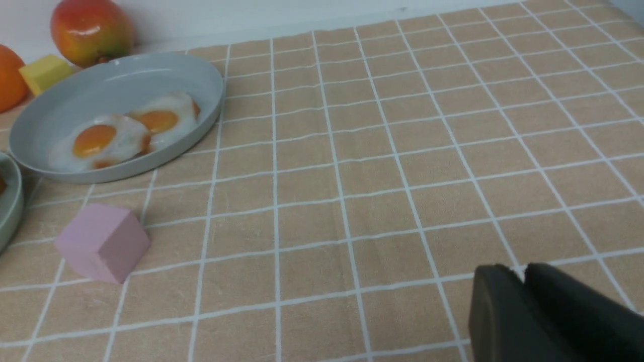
In camera coordinates, the pink block has a depth of 0.27 m.
The width across the pink block works out to 0.05 m.
